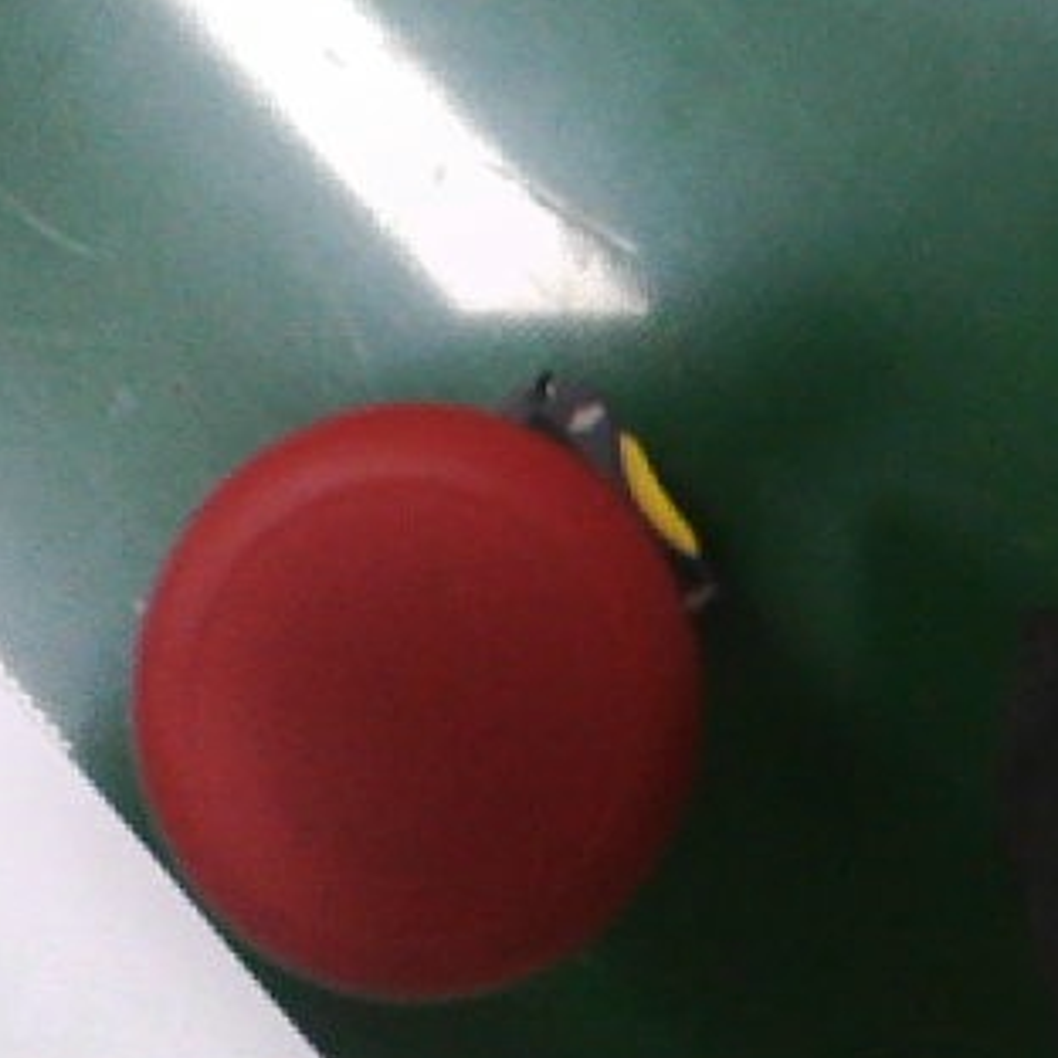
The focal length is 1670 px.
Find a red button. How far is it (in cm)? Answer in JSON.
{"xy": [418, 666], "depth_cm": 11.5}
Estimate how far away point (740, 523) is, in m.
0.18
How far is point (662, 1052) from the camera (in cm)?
17.8
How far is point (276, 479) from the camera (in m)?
0.12
